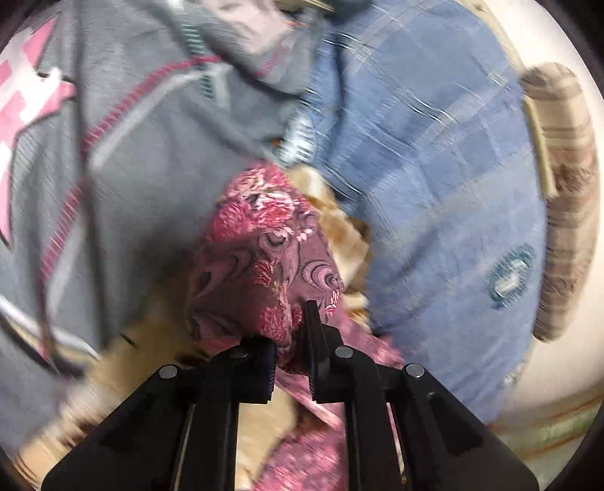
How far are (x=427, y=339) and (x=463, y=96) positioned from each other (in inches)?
16.27

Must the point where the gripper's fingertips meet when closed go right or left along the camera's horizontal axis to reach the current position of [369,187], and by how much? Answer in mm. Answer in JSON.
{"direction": "right", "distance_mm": 91}

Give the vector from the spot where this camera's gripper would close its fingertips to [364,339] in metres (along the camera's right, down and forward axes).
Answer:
(0.110, 0.106, 0.199)

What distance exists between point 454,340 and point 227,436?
49.6cm

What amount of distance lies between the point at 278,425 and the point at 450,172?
35.3 cm

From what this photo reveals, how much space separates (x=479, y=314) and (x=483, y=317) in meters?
0.018

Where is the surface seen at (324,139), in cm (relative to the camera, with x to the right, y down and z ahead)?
(3.2, -11.8, 23.1)

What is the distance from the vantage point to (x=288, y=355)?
9.9cm

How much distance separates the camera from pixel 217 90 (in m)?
0.120

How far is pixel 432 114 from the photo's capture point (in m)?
0.194

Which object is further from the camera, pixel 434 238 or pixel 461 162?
pixel 434 238

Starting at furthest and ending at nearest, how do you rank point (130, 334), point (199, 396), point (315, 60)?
point (315, 60) > point (130, 334) > point (199, 396)

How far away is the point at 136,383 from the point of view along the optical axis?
0.108 metres

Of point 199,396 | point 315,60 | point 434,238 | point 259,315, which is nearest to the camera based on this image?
point 199,396

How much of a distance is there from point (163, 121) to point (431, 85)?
10.17 inches

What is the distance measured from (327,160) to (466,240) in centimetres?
22.2

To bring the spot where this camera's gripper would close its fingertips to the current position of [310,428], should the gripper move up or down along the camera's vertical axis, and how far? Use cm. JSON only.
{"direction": "down", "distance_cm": 18.4}

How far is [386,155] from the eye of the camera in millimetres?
237

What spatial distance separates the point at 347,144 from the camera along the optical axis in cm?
23.9

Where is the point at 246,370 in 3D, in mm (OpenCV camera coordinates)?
(-16, 42, 70)

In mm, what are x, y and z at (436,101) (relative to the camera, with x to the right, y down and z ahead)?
(158, -164, 181)

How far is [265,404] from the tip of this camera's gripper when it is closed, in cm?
13.8

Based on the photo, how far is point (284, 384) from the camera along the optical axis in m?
0.143

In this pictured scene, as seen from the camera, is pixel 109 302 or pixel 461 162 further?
pixel 461 162

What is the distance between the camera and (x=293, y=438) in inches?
7.99

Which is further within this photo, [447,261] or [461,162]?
[447,261]

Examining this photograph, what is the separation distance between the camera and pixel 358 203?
0.910ft
